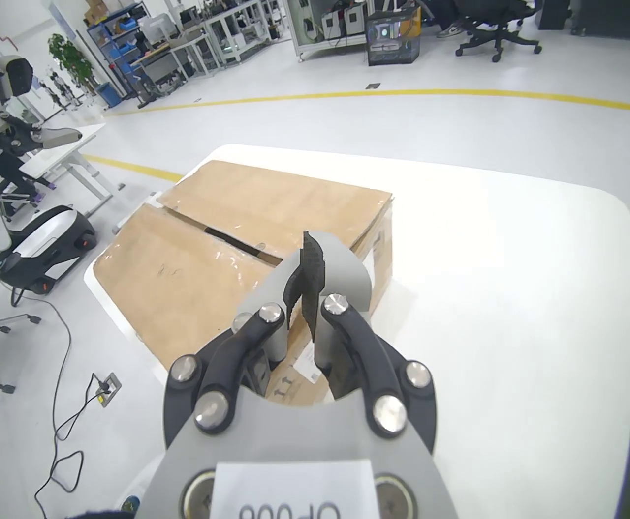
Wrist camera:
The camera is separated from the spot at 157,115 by 3494 mm.
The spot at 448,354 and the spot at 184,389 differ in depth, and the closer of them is the spot at 184,389.
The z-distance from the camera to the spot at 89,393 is 1065 mm.
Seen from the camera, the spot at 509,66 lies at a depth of 1783 mm.
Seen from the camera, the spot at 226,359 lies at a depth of 69 mm.
